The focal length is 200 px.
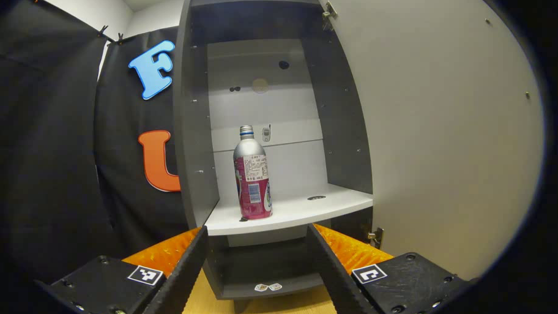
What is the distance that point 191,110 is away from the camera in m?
0.34

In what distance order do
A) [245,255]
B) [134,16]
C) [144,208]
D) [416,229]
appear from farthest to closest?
[134,16] > [144,208] > [245,255] > [416,229]

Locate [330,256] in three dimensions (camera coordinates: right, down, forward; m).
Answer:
(0.033, 0.070, 0.104)

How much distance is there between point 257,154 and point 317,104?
348 mm

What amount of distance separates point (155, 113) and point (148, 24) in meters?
1.10

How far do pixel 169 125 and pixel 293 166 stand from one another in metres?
0.53

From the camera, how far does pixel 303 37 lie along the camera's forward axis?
550mm

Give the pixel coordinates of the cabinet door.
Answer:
(434, 122)

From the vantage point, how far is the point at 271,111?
57.4cm

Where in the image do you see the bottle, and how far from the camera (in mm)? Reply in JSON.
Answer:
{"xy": [252, 177], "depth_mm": 336}

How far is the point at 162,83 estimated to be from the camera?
720mm

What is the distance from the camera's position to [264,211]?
343 mm

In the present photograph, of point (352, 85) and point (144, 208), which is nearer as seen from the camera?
point (352, 85)

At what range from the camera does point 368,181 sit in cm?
38.4

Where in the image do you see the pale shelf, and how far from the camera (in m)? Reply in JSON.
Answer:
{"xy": [293, 210], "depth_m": 0.372}

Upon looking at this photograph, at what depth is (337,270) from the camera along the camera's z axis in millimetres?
86

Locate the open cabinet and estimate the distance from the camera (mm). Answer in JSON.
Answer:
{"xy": [196, 164], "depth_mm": 337}

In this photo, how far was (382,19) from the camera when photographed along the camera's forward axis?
8.27 inches

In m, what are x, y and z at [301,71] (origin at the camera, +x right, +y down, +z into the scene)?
(0.080, -0.320, 0.596)

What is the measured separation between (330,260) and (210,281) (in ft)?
1.05

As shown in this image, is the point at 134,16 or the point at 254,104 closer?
the point at 254,104
